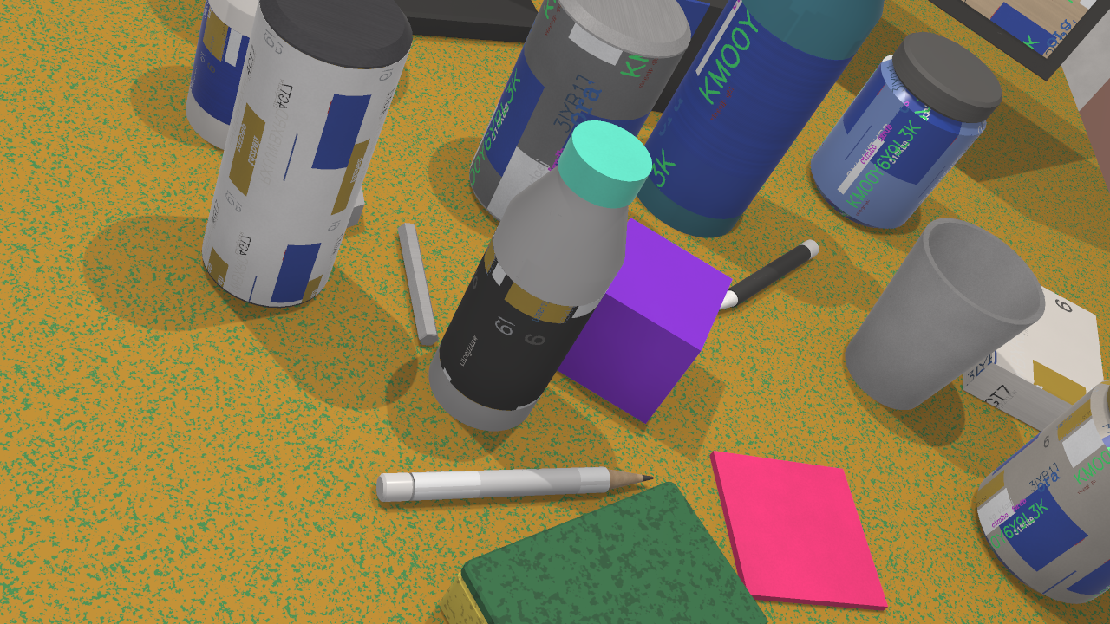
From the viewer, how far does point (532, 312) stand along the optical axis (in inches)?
15.90

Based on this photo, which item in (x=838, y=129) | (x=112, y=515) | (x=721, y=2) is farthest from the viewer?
(x=838, y=129)

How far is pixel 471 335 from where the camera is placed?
0.427 m

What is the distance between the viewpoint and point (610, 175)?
0.369 metres

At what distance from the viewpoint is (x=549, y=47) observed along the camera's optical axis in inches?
18.80

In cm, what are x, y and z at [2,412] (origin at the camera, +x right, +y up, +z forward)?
(-19.1, -3.5, 38.1)

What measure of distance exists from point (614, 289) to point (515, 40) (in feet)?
0.807

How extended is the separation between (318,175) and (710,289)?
0.180 meters

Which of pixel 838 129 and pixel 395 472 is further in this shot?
pixel 838 129

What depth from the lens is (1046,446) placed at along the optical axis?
50.0cm

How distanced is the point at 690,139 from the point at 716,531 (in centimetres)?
20.3

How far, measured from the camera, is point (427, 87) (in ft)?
1.943

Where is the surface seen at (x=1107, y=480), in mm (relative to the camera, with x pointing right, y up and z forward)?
(234, -71, 468)

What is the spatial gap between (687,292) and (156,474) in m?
0.226

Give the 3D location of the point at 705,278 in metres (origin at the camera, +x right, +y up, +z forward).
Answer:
(0.067, 0.015, 0.488)

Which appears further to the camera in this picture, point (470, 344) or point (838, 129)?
point (838, 129)

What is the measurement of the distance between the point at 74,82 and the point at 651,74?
25.8 centimetres

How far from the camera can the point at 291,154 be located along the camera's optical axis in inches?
15.39

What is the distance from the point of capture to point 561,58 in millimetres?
475

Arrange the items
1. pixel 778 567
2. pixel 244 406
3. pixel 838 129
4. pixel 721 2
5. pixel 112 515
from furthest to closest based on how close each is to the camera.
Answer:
1. pixel 838 129
2. pixel 721 2
3. pixel 778 567
4. pixel 244 406
5. pixel 112 515

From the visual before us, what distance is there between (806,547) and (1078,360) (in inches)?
9.42

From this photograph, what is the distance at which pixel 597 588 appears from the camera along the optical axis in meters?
0.390

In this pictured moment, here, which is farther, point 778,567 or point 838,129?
point 838,129
